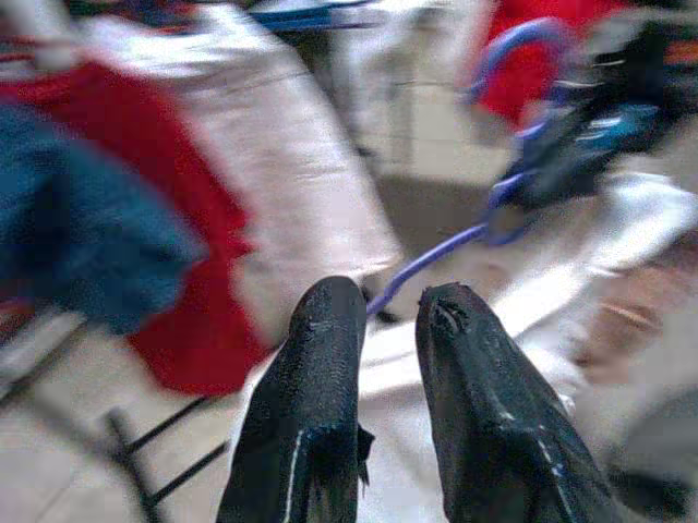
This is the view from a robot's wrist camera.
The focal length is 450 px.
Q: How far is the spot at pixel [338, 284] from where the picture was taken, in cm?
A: The spot at pixel [338, 284] sits about 8.9 centimeters away.
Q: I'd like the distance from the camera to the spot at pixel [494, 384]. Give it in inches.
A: The spot at pixel [494, 384] sits about 2.5 inches away.
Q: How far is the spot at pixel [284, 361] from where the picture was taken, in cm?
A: That's 6.9 centimeters.
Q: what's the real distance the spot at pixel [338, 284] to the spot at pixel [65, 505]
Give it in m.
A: Around 1.163 meters.
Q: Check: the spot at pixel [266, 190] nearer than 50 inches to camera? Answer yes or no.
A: Yes
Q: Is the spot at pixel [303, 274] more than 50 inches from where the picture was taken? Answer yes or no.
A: No
